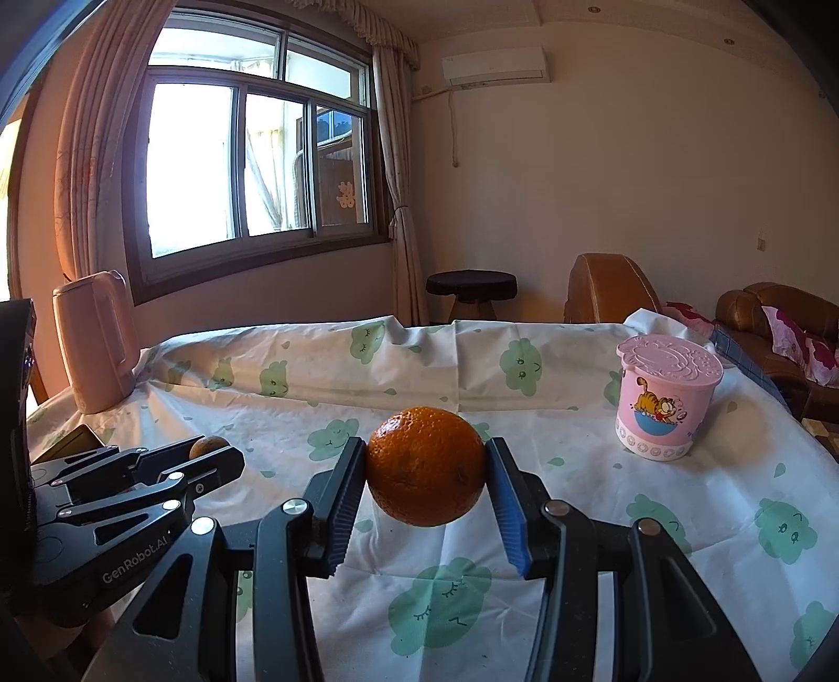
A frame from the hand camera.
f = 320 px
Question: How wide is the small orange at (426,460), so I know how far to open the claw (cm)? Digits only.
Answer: 4.2

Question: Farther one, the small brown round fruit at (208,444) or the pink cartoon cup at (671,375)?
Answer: pink cartoon cup

